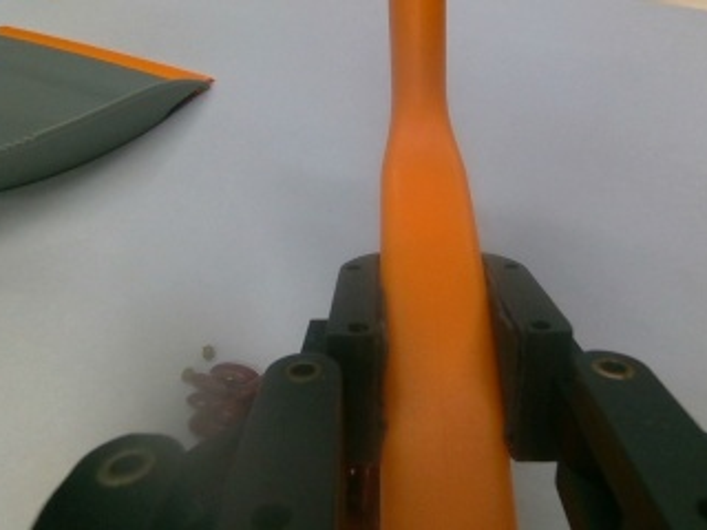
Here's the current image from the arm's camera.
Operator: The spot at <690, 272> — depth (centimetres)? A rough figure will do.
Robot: Somewhere near 17 cm.
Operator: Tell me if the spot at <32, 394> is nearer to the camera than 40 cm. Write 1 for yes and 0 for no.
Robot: 1
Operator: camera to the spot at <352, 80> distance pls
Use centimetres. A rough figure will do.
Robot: 26 cm from the camera.
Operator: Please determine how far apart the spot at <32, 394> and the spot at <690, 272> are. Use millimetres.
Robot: They're about 239 mm apart.
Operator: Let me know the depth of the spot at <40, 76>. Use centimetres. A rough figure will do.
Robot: The camera is 29 cm from the spot at <40, 76>.
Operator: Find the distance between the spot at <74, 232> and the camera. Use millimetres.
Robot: 218 mm from the camera.
